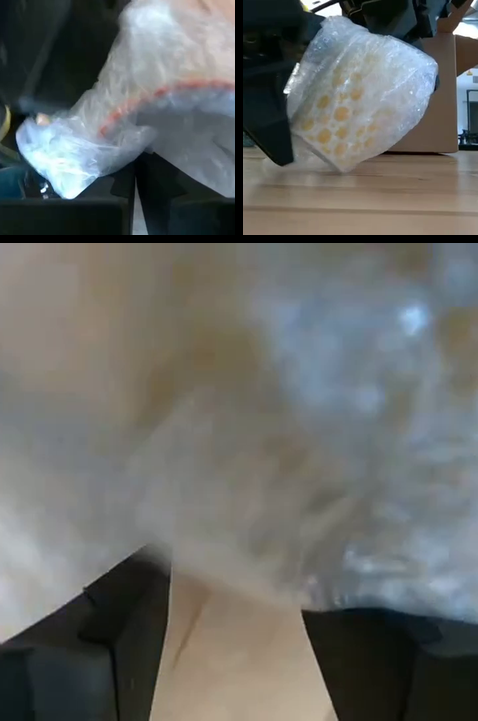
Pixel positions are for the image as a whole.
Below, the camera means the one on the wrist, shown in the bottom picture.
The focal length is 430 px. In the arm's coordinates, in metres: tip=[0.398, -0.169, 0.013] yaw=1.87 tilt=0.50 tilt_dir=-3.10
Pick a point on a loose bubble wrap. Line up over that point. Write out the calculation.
Loose bubble wrap: at (207, 495)
Where the gripper would land: (230, 559)
Gap right in the picture ≈ -0.007 m
Gap up in the picture ≈ 0.017 m
Picture right, in the arm's axes = (cos(yaw), sin(yaw)) = (cos(1.87), sin(1.87)) = (-0.295, 0.956)
Picture up, in the arm's axes = (-sin(yaw), cos(yaw)) = (-0.956, -0.295)
Move = gap right · picture right + gap up · picture up = -0.007 · (-0.295, 0.956) + 0.017 · (-0.956, -0.295) = (-0.014, -0.012) m
Target = tip + move = (0.398, -0.169) + (-0.014, -0.012) = (0.384, -0.181) m
Length of the move = √((-0.014)² + (-0.012)²) = 0.018 m
Already lined up (within 0.02 m)? 0.018 < 0.02, so yes
